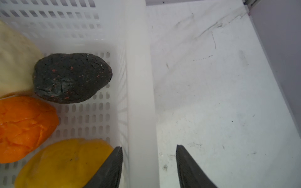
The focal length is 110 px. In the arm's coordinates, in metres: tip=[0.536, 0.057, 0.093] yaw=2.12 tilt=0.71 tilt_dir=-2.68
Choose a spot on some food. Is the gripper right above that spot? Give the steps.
Food: at (71, 77)
Going straight down, the gripper lands at: (147, 151)
Offset right in the picture ≈ -0.074 m
Offset up in the picture ≈ 0.063 m
Picture right, in the arm's axes = (cos(yaw), sin(yaw)) = (cos(2.12), sin(2.12)) = (-0.522, 0.853)
Picture up, in the arm's axes = (-sin(yaw), cos(yaw)) = (-0.853, -0.522)
Move = offset right × picture right + offset up × picture up = -0.074 × (-0.522, 0.853) + 0.063 × (-0.853, -0.522) = (-0.015, -0.096) m
Target = tip + move = (0.536, 0.057) + (-0.015, -0.096) = (0.521, -0.039) m
Distance to move = √((-0.015)² + (-0.096)²) = 0.097 m
Lined up (within 0.02 m)? 0.097 ≥ 0.02, so no
